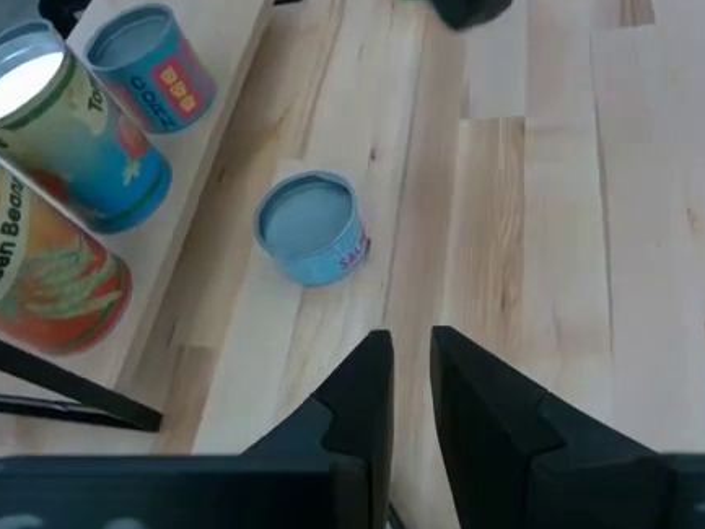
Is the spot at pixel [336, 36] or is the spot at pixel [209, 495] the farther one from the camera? spot at pixel [336, 36]
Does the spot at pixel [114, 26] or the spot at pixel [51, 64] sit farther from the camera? spot at pixel [114, 26]
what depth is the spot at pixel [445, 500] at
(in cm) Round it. 25
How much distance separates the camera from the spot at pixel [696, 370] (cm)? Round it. 25
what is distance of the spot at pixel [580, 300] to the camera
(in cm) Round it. 28
